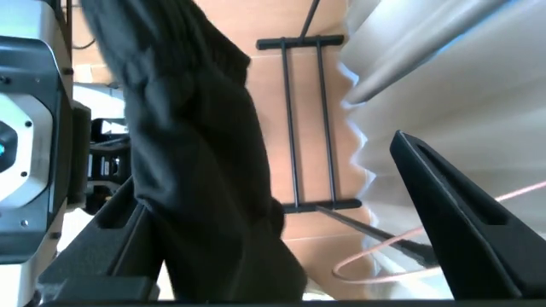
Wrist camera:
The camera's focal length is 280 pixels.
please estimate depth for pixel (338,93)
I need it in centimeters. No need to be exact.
129 centimeters
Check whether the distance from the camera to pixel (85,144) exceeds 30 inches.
Nope
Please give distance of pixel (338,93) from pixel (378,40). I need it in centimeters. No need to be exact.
33 centimeters
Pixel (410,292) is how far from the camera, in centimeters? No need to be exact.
88 centimeters
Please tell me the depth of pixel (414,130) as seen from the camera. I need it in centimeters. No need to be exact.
85 centimeters
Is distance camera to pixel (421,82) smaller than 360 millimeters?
Nope
